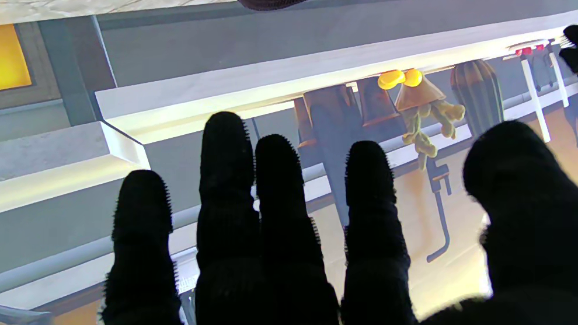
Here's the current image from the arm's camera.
**Tell me the distance from the viewpoint to the point at <253, 132>. No need to be exact.**
42 cm

**The point at <103, 16> vs the point at <373, 11>: is the first one nearer the camera? Reply YES or NO.**
YES

**Measure the point at <256, 18> to the point at <103, 16>, straight line. No need to be exact.**
18 cm

**Estimate how far from the lens the point at <374, 130> is. No need to be exact.**
50 cm

**If I'm looking through this camera, how far away is the point at <30, 267>? No need to be exact.**
32 cm

